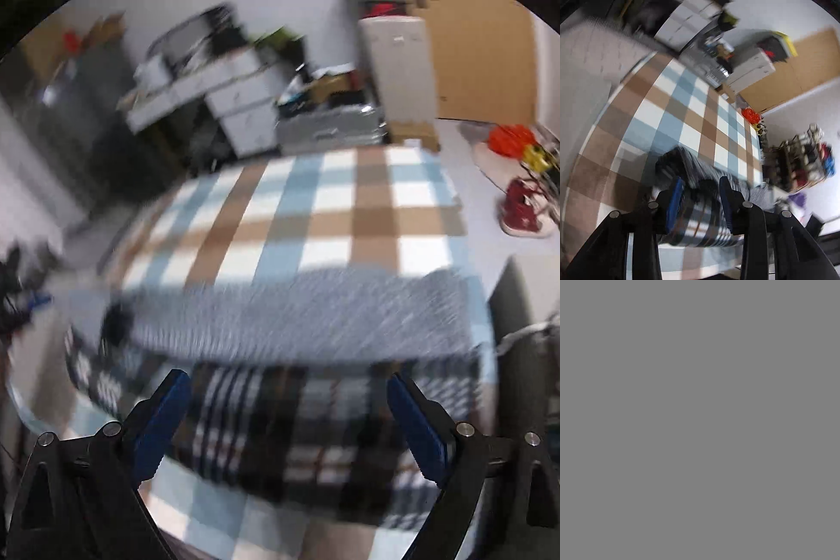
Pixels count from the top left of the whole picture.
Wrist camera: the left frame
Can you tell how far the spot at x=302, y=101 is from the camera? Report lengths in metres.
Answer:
~0.898 m.
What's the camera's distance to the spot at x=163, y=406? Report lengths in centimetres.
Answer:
~8.6 cm.
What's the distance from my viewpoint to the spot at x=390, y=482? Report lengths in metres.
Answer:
~0.142 m.
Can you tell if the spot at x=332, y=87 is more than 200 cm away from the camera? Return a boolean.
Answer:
False
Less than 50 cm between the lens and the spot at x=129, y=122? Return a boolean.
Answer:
False
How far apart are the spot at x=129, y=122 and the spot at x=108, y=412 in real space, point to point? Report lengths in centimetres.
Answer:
~165.5 cm.
